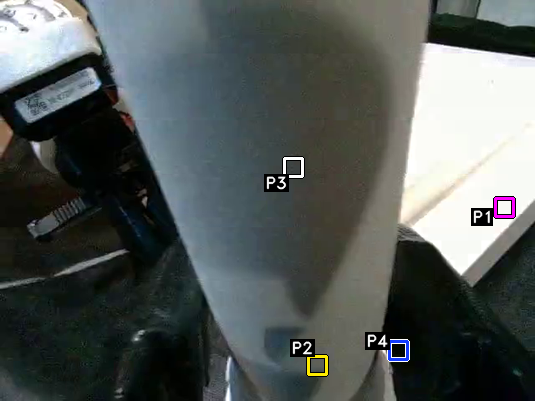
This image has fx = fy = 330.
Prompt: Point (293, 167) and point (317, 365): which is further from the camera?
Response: point (317, 365)

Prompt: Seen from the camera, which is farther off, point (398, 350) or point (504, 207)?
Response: point (504, 207)

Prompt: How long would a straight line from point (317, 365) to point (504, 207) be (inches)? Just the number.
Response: 8.2

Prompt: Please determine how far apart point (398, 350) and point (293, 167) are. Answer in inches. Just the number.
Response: 2.2

